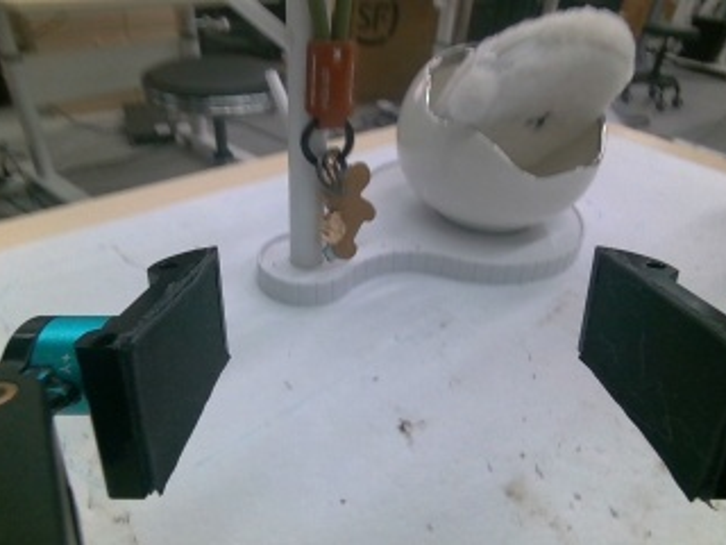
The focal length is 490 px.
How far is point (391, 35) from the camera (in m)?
2.448
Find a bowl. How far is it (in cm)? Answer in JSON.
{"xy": [493, 155], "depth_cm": 27.5}
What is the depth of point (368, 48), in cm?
250.5
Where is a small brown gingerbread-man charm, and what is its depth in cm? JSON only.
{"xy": [345, 210], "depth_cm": 26.8}
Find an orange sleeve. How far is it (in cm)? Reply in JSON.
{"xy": [330, 76], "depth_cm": 22.2}
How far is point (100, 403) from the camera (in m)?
0.068
